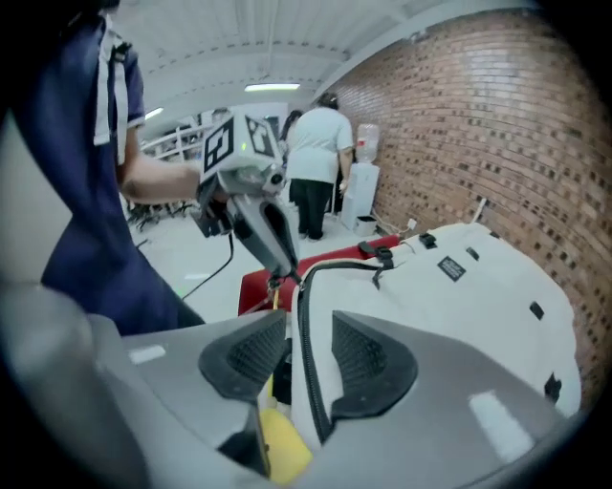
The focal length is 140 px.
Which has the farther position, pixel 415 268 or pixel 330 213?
pixel 330 213

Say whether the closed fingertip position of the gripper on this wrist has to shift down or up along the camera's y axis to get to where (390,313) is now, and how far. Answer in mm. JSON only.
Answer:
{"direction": "down", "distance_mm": 50}

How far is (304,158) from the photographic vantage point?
47.55 inches

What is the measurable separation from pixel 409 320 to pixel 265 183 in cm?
25.9

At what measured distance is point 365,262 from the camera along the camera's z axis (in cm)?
27.5

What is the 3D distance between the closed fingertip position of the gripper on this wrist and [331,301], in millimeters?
98

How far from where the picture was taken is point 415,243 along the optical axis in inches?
11.16

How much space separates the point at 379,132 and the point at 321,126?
96.1 centimetres

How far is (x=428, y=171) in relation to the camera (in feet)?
3.335

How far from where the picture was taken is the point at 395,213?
1538 mm

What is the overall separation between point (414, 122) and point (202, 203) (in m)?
1.806

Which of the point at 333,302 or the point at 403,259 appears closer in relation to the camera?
the point at 333,302

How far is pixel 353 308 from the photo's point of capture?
185mm

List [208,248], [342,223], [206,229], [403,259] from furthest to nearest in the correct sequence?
[342,223]
[208,248]
[403,259]
[206,229]

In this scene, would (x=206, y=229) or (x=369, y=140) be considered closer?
(x=206, y=229)

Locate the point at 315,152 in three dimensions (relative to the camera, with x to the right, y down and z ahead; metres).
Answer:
(0.051, -0.788, 1.167)

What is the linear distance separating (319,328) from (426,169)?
5.176 ft

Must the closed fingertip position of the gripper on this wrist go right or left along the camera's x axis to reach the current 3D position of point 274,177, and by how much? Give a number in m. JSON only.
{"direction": "left", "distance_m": 0.037}

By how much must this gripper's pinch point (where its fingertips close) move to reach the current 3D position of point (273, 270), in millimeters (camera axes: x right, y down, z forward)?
(-32, -20, 48)

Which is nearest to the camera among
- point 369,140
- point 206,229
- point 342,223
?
point 206,229

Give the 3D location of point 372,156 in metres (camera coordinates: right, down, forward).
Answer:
(0.744, -1.000, 1.483)

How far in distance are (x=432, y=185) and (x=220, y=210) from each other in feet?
5.113

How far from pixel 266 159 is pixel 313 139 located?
4.107 feet

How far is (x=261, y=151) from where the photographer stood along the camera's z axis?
14.5 cm

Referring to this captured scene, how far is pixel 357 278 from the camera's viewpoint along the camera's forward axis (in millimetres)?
242

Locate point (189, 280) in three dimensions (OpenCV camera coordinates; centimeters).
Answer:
(-122.8, 40.8, 121.0)

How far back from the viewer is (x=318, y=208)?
1458 millimetres
